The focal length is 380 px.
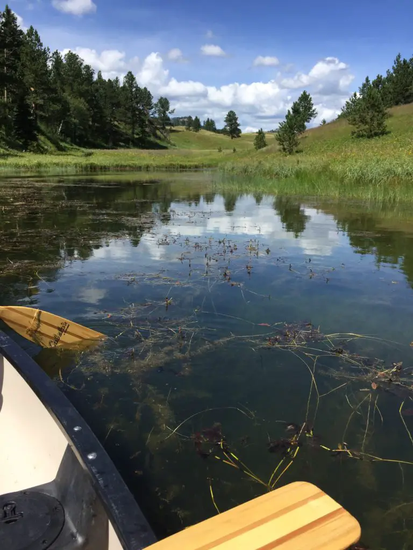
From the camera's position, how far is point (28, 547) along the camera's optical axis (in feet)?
5.87

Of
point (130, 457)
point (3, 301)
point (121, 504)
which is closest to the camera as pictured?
point (121, 504)

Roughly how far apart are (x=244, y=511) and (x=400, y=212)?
1319 centimetres

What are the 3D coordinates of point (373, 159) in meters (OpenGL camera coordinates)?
(7.27, 5.04, -16.73)

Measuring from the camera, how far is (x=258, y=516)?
4.66ft

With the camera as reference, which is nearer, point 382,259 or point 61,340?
point 61,340

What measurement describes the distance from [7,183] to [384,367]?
23228mm

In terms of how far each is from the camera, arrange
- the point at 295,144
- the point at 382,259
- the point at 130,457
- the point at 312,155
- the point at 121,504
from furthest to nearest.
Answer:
the point at 295,144, the point at 312,155, the point at 382,259, the point at 130,457, the point at 121,504

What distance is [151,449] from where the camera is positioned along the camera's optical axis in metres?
2.70

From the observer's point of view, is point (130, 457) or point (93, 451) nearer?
point (93, 451)

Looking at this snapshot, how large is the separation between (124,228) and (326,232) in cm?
546

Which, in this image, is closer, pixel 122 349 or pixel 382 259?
pixel 122 349

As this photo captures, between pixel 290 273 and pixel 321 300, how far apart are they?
126cm

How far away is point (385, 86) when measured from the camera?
201 feet

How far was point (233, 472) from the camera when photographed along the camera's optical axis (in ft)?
8.25

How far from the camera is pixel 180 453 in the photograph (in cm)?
267

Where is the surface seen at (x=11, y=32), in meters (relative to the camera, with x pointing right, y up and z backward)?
(-25.27, 31.38, -49.69)

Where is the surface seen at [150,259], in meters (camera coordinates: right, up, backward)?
(-1.07, 0.29, -7.39)

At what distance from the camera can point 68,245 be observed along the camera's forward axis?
8445 mm

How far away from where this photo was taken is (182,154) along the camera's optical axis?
61.4 m

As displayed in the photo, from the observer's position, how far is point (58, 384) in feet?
11.1

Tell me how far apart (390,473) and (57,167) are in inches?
1558

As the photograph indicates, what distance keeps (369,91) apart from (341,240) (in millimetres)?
34792
